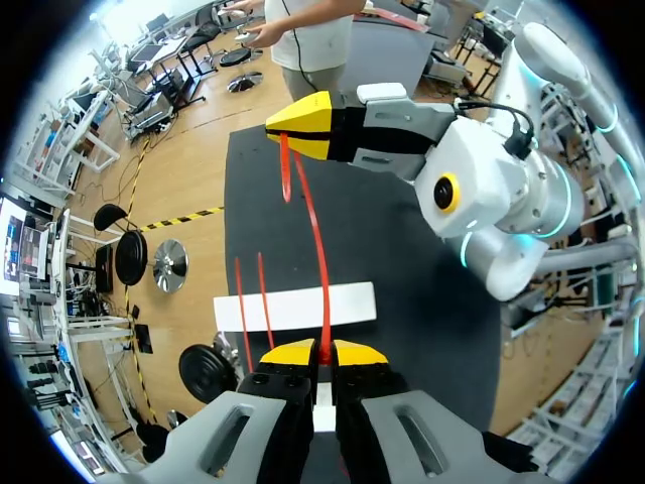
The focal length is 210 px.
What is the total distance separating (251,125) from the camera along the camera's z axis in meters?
1.416

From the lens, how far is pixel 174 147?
1.409 metres

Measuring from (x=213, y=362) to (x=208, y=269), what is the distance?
0.660 meters

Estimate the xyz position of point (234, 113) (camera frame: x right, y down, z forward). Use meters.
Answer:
(-0.809, -1.180, 1.452)

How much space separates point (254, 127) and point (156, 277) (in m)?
1.366

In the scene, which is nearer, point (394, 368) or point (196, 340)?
point (394, 368)

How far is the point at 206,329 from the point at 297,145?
4.647 ft

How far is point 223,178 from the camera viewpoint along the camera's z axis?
1332mm

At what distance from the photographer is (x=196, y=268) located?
1.230m

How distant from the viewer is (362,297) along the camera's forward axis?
337mm

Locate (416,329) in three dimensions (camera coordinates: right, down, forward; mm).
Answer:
(201, 181, 429)

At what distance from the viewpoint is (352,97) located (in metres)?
0.114

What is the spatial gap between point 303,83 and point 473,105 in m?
0.731

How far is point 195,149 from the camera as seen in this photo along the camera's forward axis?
1.392 metres

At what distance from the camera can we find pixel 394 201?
481mm

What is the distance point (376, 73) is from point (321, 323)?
1725mm

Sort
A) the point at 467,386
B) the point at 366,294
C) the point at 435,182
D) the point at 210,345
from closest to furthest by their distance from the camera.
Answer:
the point at 435,182
the point at 366,294
the point at 467,386
the point at 210,345

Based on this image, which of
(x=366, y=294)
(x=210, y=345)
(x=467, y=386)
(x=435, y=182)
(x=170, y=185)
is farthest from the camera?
(x=170, y=185)

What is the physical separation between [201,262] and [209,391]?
0.829 meters

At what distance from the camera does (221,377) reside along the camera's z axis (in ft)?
2.422

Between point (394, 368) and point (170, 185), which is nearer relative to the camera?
point (394, 368)

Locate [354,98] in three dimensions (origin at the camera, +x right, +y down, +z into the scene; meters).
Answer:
(0.017, -0.099, 0.114)
